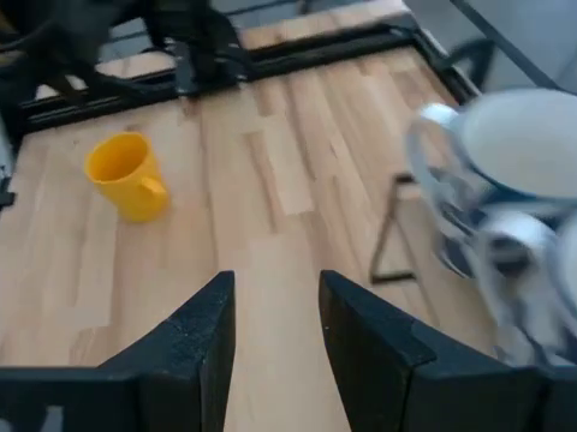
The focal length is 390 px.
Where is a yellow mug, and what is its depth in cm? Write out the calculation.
Position in the image: (120, 163)
Opposite edges: (103, 142), (161, 211)
Size in pixels = sqrt((161 - 103)^2 + (211 - 142)^2) = 90 px
True size: about 11.9 cm
Depth = focal length * true size / size in pixels = 390 * 11.9 / 90 = 51.6 cm
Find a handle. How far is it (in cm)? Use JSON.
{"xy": [510, 226], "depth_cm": 18.5}
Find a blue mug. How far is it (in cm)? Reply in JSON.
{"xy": [540, 142], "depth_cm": 20.3}
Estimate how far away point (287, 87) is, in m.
0.67
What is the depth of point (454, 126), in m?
0.22
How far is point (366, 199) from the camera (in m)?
0.51
